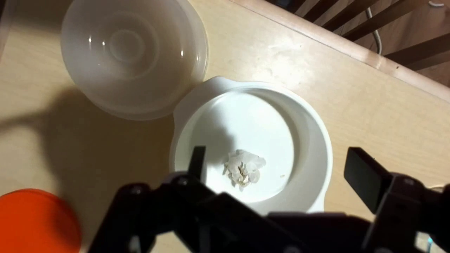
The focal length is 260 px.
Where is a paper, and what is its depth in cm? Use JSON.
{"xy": [244, 167], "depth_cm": 40.8}
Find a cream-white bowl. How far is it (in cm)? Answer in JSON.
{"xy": [309, 189], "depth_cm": 36.9}
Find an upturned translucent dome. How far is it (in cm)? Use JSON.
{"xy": [133, 59], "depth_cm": 33.6}
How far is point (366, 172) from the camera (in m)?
0.135
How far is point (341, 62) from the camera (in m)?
0.401
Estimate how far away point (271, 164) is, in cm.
41.8
